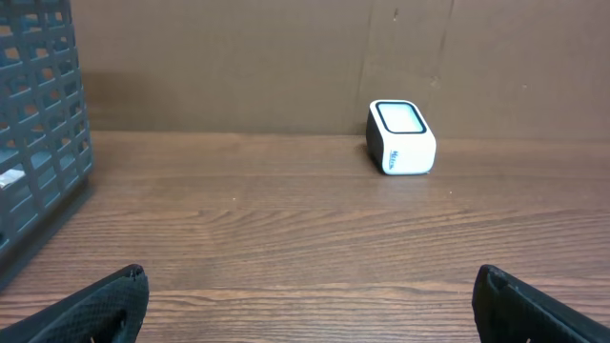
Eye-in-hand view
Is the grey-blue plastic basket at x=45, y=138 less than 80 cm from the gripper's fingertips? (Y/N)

Y

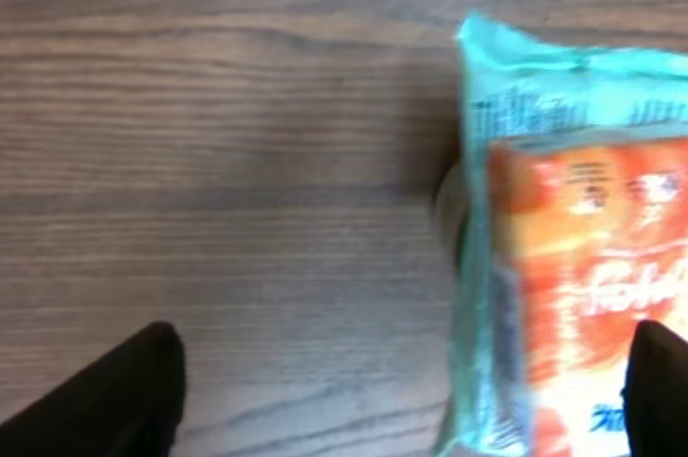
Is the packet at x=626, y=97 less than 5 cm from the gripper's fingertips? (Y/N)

N

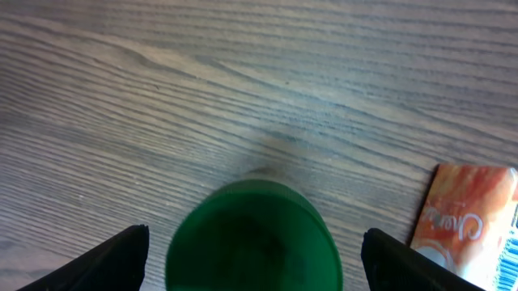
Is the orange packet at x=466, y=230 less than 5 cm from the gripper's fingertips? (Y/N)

N

